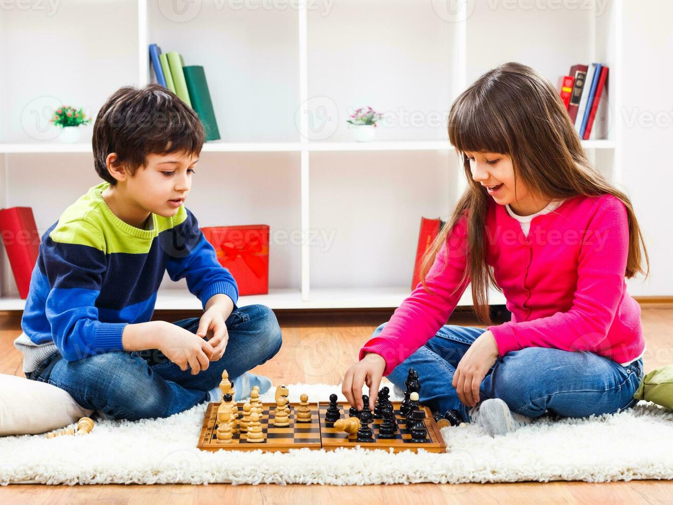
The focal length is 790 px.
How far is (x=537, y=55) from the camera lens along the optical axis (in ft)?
9.04

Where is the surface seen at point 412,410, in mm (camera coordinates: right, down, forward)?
(133, 278, 1390)

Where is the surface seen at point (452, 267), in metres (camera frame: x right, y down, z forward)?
(0.23, 0.03, 1.58)

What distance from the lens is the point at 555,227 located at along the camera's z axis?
1505 millimetres

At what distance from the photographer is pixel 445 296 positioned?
1.57 m

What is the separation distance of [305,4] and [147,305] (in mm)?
1177

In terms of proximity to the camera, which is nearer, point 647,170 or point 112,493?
point 112,493

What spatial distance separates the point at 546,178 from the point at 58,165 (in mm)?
1873

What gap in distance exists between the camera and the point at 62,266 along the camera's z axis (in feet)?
4.81

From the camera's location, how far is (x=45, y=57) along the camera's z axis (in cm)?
270

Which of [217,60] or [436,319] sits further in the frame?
[217,60]

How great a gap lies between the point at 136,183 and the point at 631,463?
1017mm

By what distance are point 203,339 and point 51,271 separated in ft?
1.02

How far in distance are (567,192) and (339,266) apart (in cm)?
141

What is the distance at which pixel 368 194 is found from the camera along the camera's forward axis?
2.81 m

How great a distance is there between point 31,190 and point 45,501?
5.92 feet

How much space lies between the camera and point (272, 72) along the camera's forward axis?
8.95 ft

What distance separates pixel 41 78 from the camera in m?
2.71

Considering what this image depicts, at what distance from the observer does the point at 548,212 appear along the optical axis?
1.52m

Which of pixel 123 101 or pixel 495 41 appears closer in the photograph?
pixel 123 101

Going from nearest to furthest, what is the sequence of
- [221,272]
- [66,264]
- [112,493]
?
[112,493]
[66,264]
[221,272]

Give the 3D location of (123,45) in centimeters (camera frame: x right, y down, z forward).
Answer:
(-72, -71, 271)

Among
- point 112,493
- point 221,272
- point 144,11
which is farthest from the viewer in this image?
point 144,11
